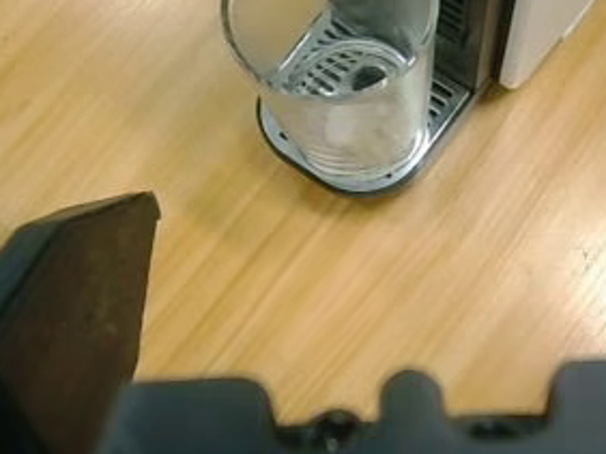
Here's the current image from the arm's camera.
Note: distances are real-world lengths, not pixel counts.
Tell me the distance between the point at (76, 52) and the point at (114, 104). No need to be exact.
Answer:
About 4 centimetres apart.
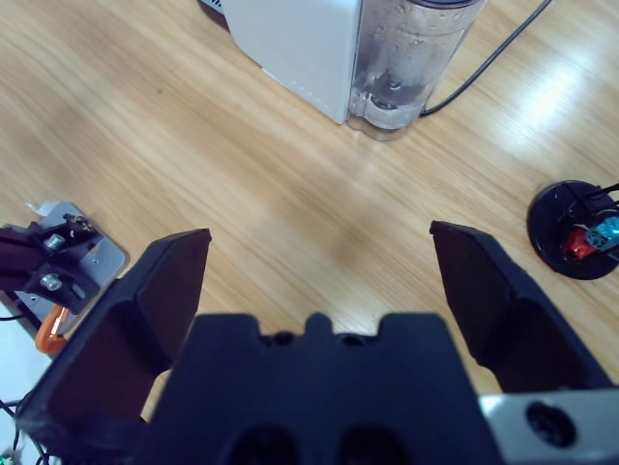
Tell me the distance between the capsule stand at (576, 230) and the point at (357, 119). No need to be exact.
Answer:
About 25 centimetres apart.
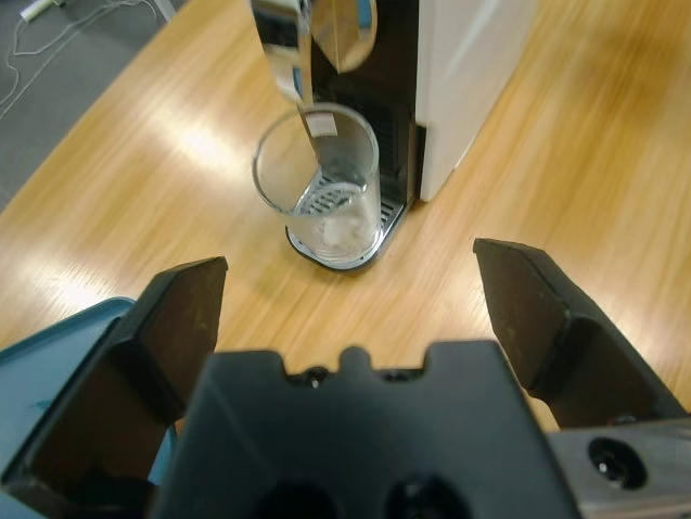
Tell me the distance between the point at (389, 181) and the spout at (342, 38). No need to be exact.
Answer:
About 11 centimetres apart.
